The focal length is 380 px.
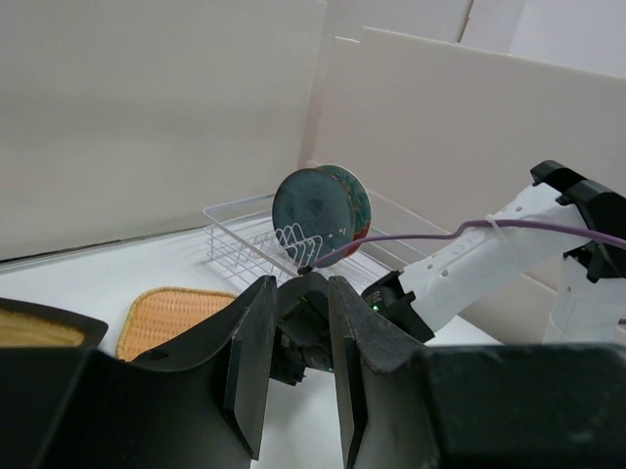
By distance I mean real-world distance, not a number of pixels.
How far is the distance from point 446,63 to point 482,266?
588 millimetres

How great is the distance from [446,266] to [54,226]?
0.67 m

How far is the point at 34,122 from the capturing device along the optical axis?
0.59 m

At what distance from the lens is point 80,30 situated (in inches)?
22.75

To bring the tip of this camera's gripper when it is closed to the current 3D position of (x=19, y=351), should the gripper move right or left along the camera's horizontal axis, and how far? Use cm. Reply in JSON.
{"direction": "left", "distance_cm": 2.1}

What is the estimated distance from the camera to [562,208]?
13.82 inches

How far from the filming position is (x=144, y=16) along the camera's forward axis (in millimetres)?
635

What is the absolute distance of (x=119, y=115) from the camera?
2.221 feet

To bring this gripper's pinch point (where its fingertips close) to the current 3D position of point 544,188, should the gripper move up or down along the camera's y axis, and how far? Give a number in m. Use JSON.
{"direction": "up", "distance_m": 0.068}

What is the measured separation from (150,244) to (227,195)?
0.797 ft

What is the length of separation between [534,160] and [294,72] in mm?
580

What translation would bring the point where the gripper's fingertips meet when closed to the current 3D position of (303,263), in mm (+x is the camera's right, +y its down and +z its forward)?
(-21, 35, 694)

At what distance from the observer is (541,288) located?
30.63 inches

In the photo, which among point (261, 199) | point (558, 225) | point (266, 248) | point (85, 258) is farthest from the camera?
point (261, 199)

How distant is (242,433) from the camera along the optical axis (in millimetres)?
85

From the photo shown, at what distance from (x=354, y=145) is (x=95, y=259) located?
2.137 ft

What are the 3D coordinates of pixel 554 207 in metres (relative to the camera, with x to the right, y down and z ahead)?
(0.223, -0.030, 0.355)

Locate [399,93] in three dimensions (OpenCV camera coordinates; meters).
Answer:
(0.194, -0.340, 0.883)

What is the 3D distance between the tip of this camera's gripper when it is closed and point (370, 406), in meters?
0.10

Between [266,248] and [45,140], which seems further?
[266,248]

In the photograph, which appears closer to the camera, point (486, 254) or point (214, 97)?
point (486, 254)

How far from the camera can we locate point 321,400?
0.56 meters

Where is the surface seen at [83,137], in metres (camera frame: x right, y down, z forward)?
(-0.397, -0.176, 0.647)

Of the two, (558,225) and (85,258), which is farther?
(85,258)

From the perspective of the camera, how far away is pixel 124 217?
77.2 centimetres

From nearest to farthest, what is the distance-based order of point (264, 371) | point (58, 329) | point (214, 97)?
point (264, 371) → point (58, 329) → point (214, 97)

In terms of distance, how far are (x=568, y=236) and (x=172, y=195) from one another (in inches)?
28.93
